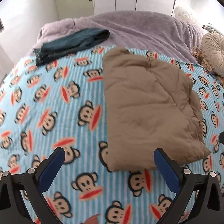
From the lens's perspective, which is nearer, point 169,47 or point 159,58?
point 159,58

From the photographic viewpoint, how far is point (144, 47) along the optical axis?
0.544 meters

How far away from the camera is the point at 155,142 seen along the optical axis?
0.588 ft

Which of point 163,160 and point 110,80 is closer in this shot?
point 163,160

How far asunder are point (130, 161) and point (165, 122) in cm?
10.2

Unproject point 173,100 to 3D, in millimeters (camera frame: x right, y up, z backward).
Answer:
(145, 29, -220)

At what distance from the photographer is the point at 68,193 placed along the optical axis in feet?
0.673

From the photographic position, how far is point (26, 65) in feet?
1.368

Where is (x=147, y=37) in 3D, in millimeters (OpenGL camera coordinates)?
(259, 548, -610)

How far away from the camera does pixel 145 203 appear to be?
0.197m

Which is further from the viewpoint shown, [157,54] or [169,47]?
[169,47]

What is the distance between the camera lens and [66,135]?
28.0cm

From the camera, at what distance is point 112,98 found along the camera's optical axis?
0.805 ft

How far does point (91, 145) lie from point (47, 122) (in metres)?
0.164

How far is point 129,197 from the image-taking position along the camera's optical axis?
8.27 inches

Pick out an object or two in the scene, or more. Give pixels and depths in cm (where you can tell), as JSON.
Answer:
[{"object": "blue monkey-print blanket", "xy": [47, 107], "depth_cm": 31.8}, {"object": "lilac bedspread", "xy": [142, 29], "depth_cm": 64.6}, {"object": "round beige cushion", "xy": [219, 53]}, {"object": "tan padded jacket", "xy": [149, 107], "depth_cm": 21.2}]

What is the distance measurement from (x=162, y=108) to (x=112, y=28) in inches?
30.45

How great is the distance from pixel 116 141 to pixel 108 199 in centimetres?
16.6
